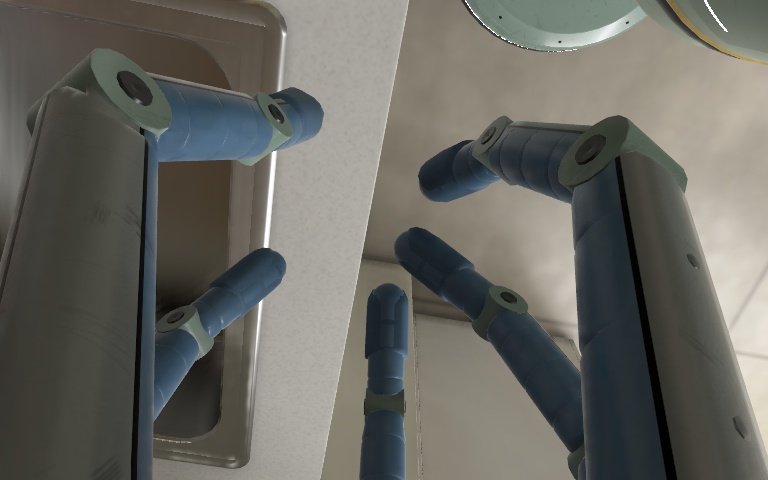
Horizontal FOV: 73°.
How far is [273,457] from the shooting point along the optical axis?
0.638 m

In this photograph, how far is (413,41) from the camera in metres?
1.229

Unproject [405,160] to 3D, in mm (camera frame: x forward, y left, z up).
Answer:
(1365, -57, 209)

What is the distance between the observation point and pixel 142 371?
50mm

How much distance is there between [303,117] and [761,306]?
183.2cm

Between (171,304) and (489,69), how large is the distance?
2.986ft

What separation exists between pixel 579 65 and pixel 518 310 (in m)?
1.258

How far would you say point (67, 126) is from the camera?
0.207 ft

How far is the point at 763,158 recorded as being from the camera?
1.338m

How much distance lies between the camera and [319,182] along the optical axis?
0.469 m

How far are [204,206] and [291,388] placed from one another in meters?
0.261

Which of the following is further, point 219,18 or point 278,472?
point 278,472

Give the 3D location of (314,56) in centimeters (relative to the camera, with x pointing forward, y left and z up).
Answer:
(41.9, 5.6, 14.8)

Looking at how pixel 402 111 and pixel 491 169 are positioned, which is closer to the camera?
pixel 491 169

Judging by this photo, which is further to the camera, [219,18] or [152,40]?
[152,40]

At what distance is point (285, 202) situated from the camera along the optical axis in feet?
1.572

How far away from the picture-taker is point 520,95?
50.41 inches

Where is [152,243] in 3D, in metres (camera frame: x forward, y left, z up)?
(0.061, 0.027, 0.000)

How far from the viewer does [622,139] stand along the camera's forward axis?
2.99 inches

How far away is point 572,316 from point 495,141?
1.578m

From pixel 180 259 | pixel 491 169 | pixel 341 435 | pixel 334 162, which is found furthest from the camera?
pixel 341 435

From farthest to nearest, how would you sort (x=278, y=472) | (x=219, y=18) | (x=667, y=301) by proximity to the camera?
(x=278, y=472) → (x=219, y=18) → (x=667, y=301)

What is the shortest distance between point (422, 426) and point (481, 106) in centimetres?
78.5
